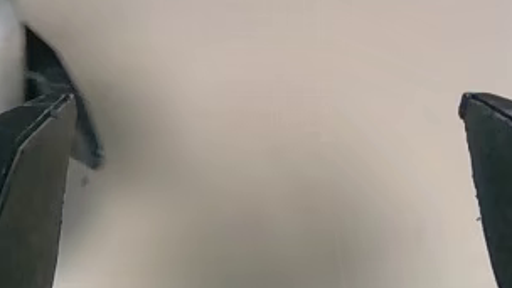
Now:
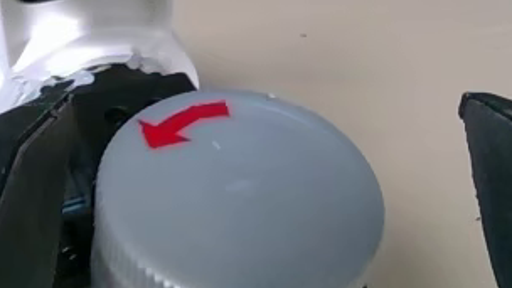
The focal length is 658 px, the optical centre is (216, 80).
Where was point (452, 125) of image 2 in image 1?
out of view
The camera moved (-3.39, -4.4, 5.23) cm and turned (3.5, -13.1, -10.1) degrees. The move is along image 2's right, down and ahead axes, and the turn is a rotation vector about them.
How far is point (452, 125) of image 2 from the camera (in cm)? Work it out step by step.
Match in image 1: out of view, so can't triangulate
Estimated depth ≈ 34.1 cm
